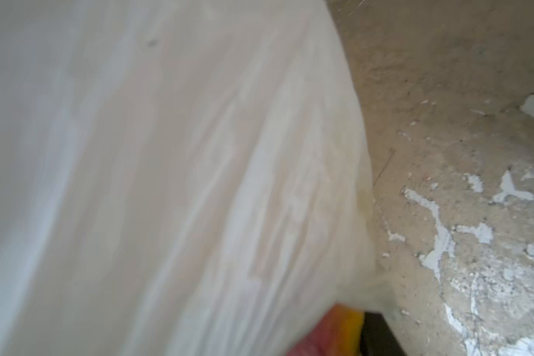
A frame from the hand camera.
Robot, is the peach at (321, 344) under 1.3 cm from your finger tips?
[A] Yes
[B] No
[B]
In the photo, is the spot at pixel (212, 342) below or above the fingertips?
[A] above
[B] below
[B]
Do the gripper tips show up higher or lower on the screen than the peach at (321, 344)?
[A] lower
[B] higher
[B]
